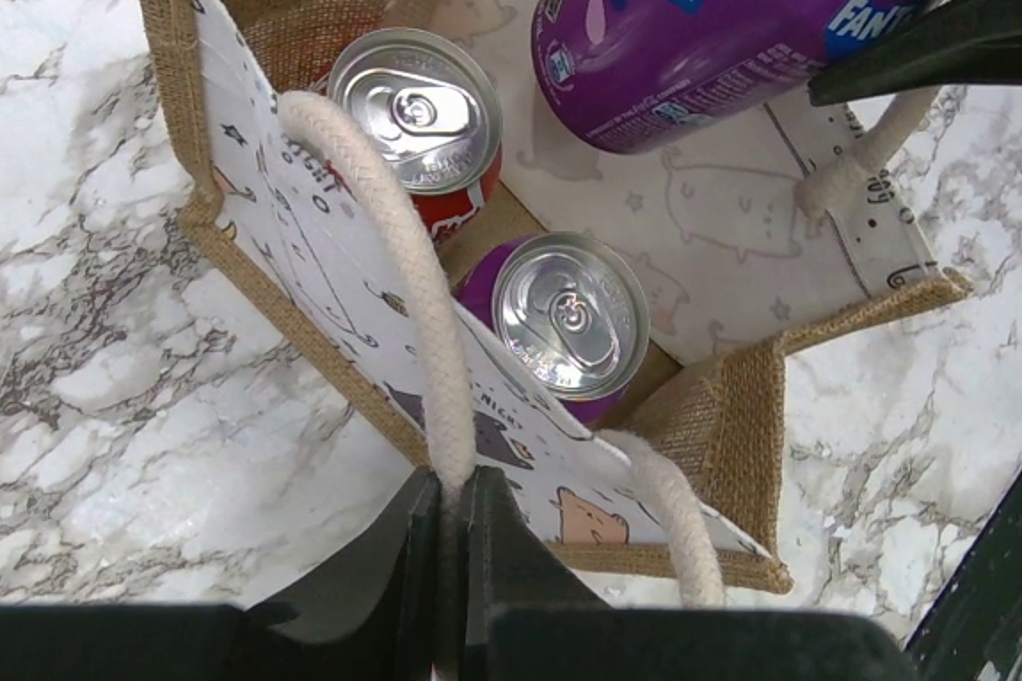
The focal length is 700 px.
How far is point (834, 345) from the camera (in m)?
0.401
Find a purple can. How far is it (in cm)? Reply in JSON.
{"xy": [557, 297], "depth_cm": 21.5}
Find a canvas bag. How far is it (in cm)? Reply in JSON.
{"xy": [324, 244], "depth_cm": 19.1}
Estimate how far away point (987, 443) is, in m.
0.432
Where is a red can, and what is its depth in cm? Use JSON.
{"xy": [409, 86], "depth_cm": 20.9}
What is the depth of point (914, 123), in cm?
19.9
